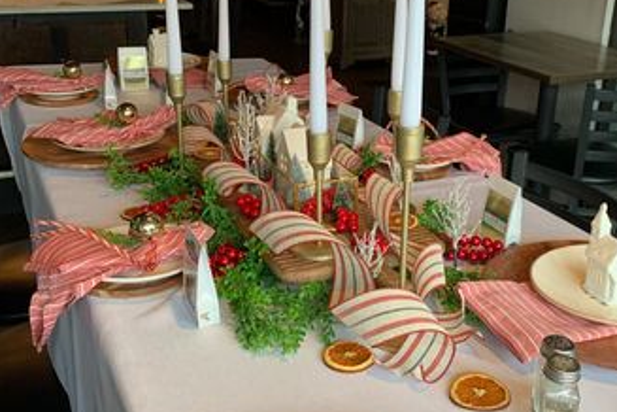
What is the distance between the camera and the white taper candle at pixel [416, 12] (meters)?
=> The white taper candle at pixel [416, 12] sits about 1.149 m away.
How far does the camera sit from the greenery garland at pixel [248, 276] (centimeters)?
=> 135.0 cm from the camera.
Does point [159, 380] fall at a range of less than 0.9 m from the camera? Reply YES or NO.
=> NO
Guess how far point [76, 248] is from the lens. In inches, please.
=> It's 55.4 in away.
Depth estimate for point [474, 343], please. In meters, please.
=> About 1.302 m from the camera.
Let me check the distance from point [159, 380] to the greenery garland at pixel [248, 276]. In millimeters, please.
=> Close to 200 mm.
